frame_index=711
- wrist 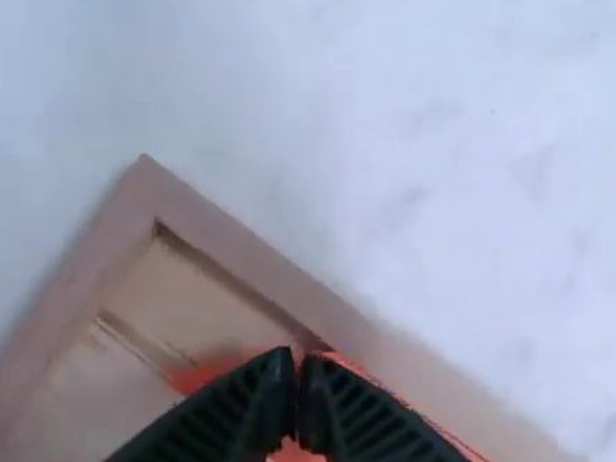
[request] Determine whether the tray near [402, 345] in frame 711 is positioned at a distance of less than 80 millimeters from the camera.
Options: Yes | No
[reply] No
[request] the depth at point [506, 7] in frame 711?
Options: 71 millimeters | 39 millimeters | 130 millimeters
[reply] 130 millimeters
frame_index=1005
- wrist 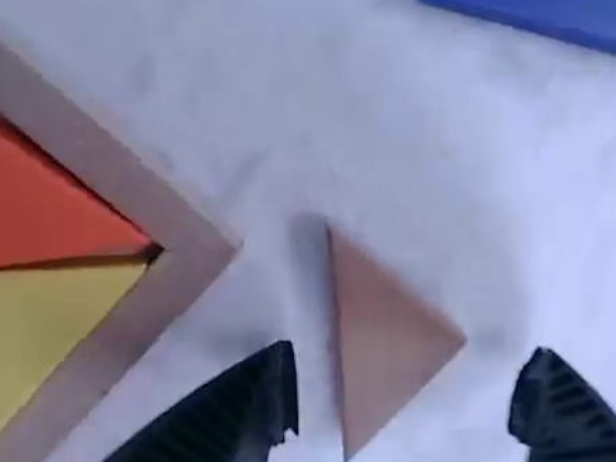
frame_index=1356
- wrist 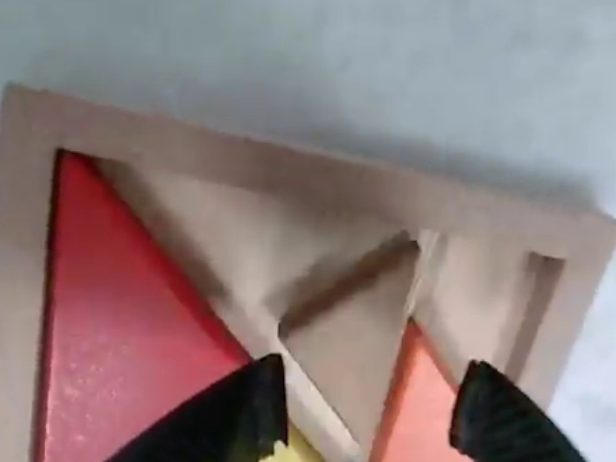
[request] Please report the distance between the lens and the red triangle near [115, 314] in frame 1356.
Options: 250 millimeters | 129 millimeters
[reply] 129 millimeters
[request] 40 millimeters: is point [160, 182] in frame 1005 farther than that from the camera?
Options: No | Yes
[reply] Yes
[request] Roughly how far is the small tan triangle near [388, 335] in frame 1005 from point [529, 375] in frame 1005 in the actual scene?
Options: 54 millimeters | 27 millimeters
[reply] 27 millimeters
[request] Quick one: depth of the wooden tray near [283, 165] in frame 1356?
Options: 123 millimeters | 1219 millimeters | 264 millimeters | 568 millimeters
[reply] 123 millimeters
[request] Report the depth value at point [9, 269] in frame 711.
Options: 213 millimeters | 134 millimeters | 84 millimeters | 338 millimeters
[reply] 134 millimeters
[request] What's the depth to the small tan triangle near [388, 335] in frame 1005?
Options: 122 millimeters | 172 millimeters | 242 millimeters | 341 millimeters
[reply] 122 millimeters
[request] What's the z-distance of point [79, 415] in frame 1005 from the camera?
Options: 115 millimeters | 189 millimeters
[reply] 115 millimeters
